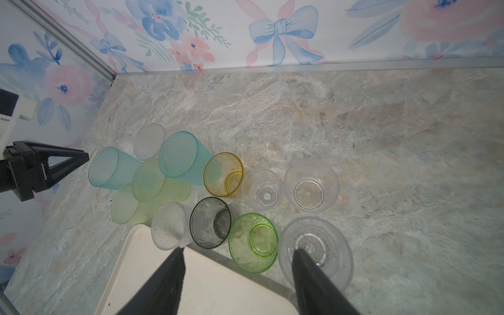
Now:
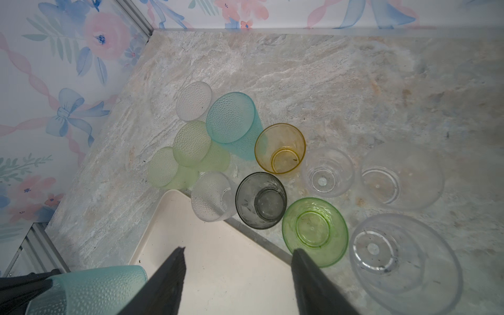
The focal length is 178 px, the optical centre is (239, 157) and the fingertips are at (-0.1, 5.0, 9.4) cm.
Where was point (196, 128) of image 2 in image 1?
[152, 165]
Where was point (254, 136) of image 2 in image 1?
[201, 167]
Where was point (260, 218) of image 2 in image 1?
[219, 238]
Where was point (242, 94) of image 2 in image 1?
[187, 133]
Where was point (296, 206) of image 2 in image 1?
[240, 223]
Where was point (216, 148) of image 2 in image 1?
[170, 181]
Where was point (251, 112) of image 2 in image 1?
[194, 147]
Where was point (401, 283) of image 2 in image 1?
[331, 274]
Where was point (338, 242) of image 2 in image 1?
[276, 248]
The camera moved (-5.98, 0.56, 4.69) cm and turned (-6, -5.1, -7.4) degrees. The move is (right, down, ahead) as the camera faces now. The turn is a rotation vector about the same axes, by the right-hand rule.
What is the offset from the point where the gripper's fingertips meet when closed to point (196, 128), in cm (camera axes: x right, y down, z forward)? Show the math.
Match in image 1: (152, 165)
Lens distortion: small
With the camera's turn undone = (152, 165) rotated by (6, 5.1, 7.4) degrees = (171, 137)
Parallax in x = 171 - 196 = -25 px
Pixels from centre = 171 - 239 = -68 px
Depth = (focal length · move right - pixels from centre · move ahead) / parallax = (178 · (-5.98) - (-68) · 4.69) / (-25) = (-1064.44 - (-318.92)) / (-25) = -745.52 / (-25) = 29.8 cm
Right of the camera ≈ -7.1 cm
Down from the camera ≈ -4.5 cm
Offset = (right, down, depth) - fingertips = (-7.1, -4.5, 29.8) - (-0.1, 5.0, 9.4) = (-7.0, -9.5, 20.4) cm
If I closed now, would that point be between the fingertips? no
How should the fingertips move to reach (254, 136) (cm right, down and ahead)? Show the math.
Match in image 1: (201, 167)
Lens distortion: small
With the camera's turn undone = (201, 167) rotated by (6, 5.1, 7.4) degrees = (217, 144)
Parallax in x = 217 - 254 = -37 px
Pixels from centre = 217 - 239 = -22 px
Depth = (focal length · move right - pixels from centre · move ahead) / parallax = (178 · (-5.98) - (-22) · 4.69) / (-37) = (-1064.44 - (-103.18)) / (-37) = -961.26 / (-37) = 26.0 cm
Right of the camera ≈ 2.2 cm
Down from the camera ≈ -2.8 cm
Offset = (right, down, depth) - fingertips = (2.2, -2.8, 26.0) - (-0.1, 5.0, 9.4) = (2.3, -7.8, 16.6) cm
If I closed now, would that point be between the fingertips? no
